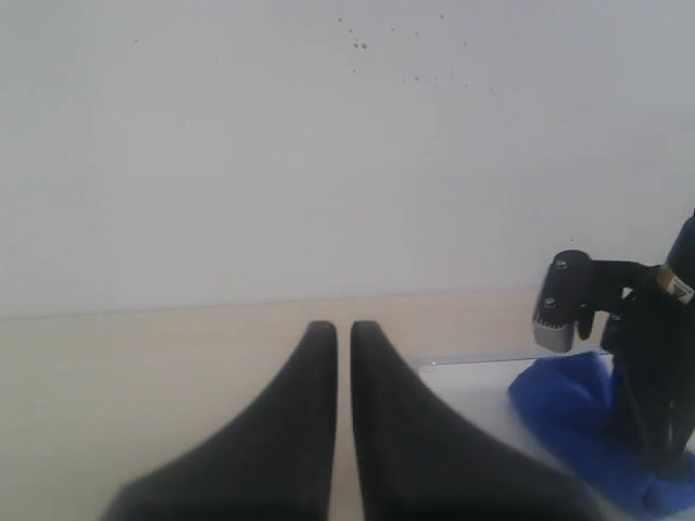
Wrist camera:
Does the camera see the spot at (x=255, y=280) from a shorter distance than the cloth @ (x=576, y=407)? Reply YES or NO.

NO.

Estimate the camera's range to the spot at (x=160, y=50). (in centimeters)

57.7 cm.

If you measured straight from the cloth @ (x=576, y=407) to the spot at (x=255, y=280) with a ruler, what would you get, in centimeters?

41.3 cm.

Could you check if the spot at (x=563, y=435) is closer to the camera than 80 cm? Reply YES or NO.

YES.

